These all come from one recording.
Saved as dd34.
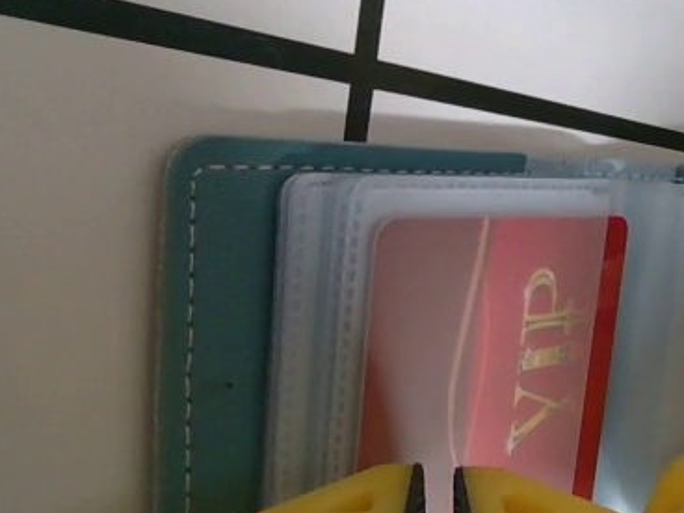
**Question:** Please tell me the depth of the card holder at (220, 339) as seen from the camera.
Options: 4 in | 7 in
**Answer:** 4 in

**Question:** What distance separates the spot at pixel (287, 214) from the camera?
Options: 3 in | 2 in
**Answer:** 3 in

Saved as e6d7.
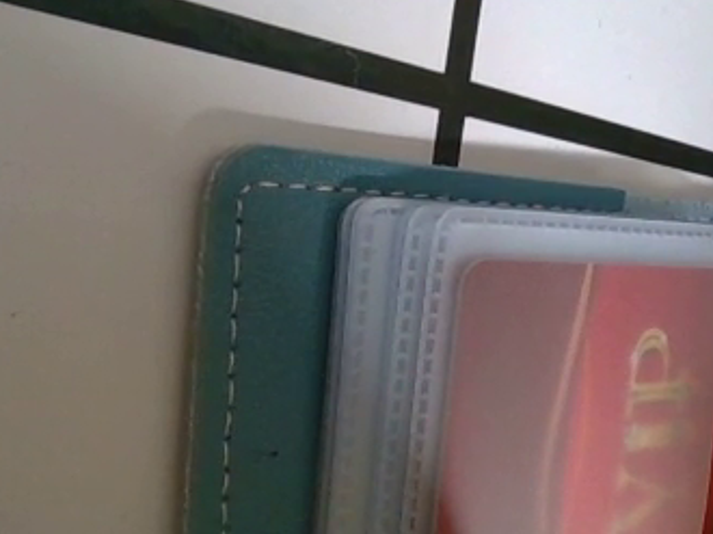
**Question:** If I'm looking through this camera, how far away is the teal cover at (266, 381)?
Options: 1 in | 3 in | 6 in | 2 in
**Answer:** 3 in

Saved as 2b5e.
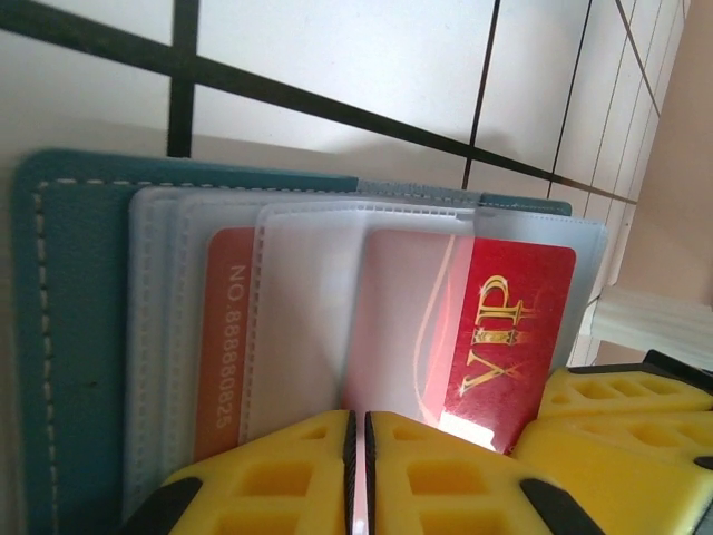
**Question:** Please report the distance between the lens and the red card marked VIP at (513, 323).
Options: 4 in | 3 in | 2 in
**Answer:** 4 in

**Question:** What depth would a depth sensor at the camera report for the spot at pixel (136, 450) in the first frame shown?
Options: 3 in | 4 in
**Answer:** 4 in

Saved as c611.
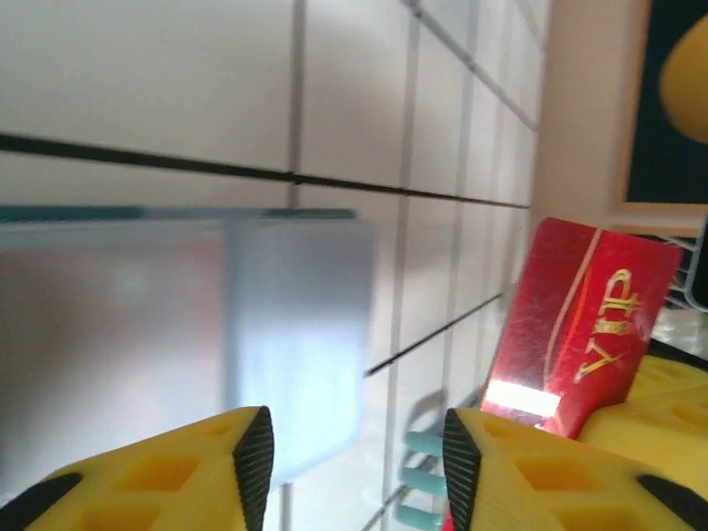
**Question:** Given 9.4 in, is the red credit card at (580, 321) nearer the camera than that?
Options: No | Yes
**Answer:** Yes

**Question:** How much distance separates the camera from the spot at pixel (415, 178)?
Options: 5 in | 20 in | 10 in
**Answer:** 10 in

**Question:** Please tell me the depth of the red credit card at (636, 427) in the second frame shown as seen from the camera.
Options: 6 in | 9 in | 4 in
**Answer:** 4 in

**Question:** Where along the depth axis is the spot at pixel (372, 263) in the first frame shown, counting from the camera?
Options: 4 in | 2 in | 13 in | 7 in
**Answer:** 4 in

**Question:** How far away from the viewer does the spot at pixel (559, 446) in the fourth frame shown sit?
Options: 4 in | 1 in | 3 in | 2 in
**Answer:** 3 in

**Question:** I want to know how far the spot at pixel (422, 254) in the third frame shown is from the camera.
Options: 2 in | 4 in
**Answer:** 4 in

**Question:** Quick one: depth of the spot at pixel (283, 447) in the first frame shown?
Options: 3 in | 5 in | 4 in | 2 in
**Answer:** 4 in

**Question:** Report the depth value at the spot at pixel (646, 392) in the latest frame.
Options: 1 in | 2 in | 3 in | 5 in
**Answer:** 5 in

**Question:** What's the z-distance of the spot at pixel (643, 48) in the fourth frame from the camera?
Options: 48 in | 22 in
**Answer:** 22 in

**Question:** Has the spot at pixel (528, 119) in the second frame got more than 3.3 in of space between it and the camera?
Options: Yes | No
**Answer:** Yes

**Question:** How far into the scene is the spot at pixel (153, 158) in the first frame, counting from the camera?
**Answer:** 3 in

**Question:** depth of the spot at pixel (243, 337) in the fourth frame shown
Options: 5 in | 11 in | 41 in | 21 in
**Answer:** 5 in

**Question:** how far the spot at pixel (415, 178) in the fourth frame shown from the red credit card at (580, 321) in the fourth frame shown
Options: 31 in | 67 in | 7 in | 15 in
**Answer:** 7 in

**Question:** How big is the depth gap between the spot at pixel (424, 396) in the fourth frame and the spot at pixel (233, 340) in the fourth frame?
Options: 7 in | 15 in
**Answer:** 7 in

